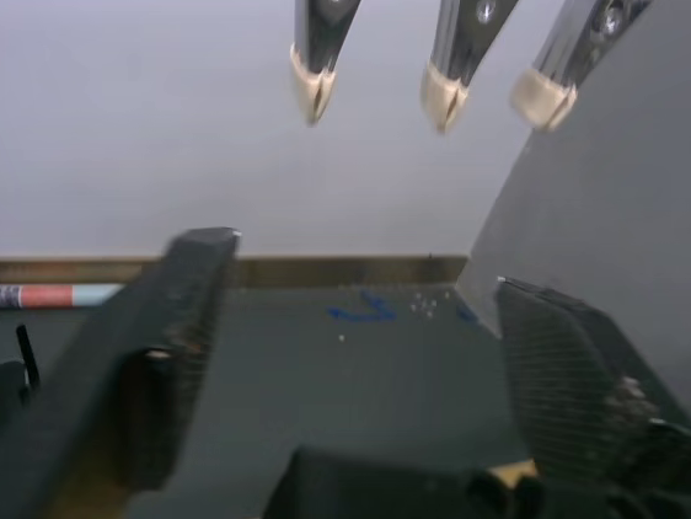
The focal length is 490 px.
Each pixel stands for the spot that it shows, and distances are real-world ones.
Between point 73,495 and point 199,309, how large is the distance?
0.03 meters

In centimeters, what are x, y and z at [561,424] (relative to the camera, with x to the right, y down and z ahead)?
(3.5, 2.7, 7.8)

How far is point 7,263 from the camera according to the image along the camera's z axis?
0.85m

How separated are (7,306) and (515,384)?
1.04 m

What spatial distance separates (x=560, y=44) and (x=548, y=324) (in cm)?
9.5

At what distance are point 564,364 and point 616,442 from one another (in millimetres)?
14

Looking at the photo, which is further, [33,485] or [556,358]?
[556,358]

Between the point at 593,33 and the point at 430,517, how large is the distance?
0.437ft

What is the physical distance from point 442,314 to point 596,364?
1.06 meters

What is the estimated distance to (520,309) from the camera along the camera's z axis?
0.10m

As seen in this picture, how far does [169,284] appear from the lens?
72 millimetres

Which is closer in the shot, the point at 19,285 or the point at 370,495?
the point at 370,495

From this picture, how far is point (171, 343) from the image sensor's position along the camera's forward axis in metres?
0.07

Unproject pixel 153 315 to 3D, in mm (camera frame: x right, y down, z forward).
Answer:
(-27, 8, 67)

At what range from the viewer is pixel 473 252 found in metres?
1.23

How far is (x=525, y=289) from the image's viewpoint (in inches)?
3.89

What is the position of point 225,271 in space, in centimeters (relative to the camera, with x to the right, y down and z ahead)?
(-2.1, 0.2, 8.6)

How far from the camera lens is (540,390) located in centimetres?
8.5

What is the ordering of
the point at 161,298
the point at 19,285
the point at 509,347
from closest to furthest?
the point at 161,298, the point at 509,347, the point at 19,285

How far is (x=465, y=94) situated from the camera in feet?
0.47

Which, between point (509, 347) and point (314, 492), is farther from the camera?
point (509, 347)

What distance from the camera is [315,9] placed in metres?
0.12

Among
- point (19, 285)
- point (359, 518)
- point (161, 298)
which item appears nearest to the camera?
point (359, 518)
